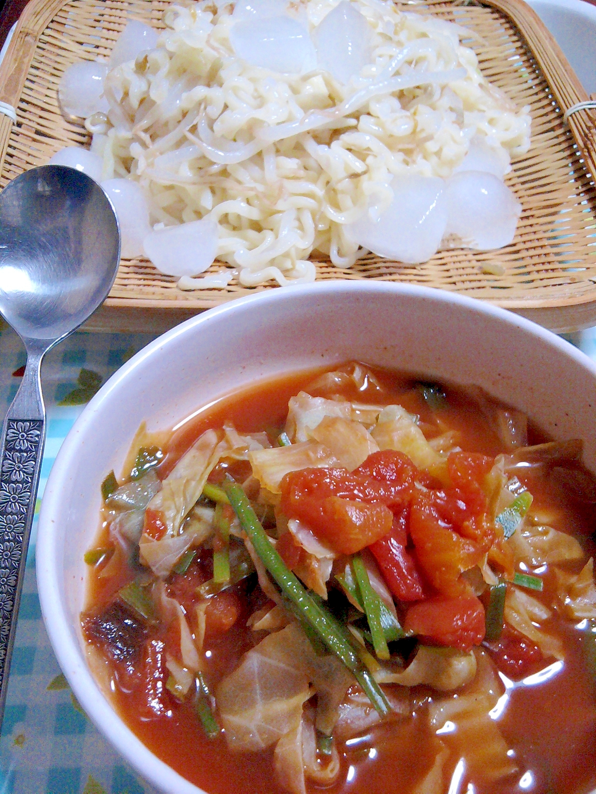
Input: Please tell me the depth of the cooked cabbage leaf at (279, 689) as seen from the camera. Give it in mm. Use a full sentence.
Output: The distance from the camera to the cooked cabbage leaf at (279, 689) is 230 millimetres.
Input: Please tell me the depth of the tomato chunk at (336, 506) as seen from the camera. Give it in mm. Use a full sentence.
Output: The distance from the camera to the tomato chunk at (336, 506) is 222 millimetres.
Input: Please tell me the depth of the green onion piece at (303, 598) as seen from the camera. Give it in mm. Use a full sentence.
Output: The distance from the camera to the green onion piece at (303, 598) is 224 millimetres.
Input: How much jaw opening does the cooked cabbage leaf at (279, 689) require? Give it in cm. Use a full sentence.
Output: A gripper closing on the cooked cabbage leaf at (279, 689) needs an opening of about 3.7 centimetres.
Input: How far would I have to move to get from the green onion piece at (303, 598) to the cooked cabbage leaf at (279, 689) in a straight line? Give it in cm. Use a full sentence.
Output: distance from the green onion piece at (303, 598) to the cooked cabbage leaf at (279, 689) is roughly 2.9 centimetres
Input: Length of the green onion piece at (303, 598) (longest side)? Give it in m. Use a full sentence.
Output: The longest side of the green onion piece at (303, 598) is approximately 0.078 metres.
